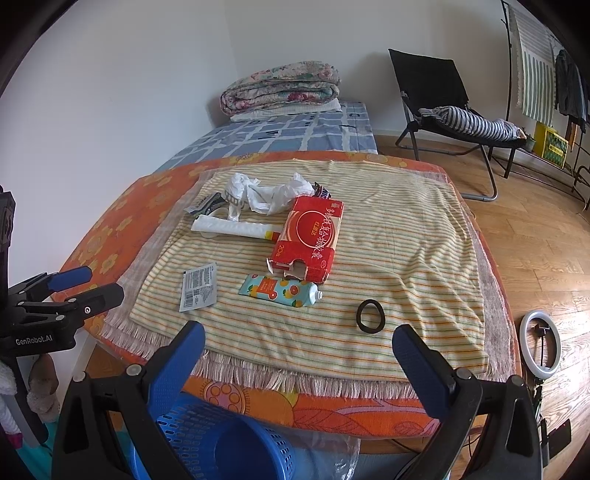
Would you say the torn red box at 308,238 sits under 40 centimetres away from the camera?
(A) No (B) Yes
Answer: B
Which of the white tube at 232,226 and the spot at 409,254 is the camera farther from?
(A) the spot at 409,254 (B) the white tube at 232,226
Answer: B
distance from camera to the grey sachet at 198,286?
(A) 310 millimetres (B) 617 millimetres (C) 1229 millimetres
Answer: A
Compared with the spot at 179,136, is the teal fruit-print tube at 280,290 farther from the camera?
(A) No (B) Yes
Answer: A
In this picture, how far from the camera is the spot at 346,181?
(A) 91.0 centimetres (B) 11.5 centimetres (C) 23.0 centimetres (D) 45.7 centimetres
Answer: D
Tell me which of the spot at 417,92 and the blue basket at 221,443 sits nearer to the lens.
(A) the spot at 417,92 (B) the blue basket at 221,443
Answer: B
